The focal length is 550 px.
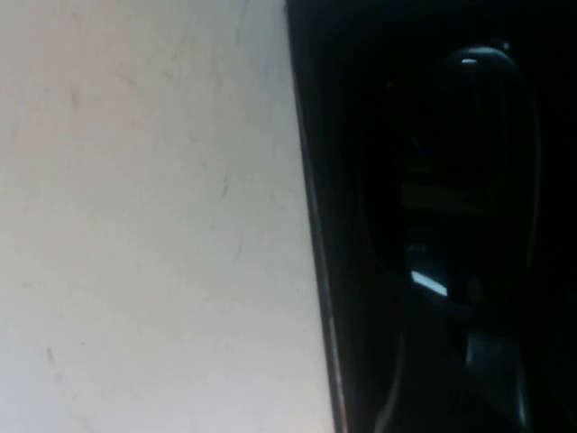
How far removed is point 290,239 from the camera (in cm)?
15.3

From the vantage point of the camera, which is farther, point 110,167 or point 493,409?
point 110,167

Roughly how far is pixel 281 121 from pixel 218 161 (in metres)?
0.02

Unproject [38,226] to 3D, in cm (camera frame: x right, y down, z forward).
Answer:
(-7.1, 0.0, 15.9)

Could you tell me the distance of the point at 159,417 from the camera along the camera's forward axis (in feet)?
0.54

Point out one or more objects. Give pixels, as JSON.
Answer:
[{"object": "case wall", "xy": [315, 225]}]

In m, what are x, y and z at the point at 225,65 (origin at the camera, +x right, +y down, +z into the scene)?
(-0.016, -0.044, 0.147)

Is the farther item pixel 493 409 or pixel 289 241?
pixel 289 241

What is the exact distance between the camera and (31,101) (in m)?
0.15

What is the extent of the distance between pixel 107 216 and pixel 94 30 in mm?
51

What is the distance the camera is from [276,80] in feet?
0.48

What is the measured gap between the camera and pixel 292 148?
150mm

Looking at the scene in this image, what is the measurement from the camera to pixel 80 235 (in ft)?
0.52

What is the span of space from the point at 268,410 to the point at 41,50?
12.0cm

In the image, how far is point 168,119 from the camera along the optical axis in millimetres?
150

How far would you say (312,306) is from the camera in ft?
0.51
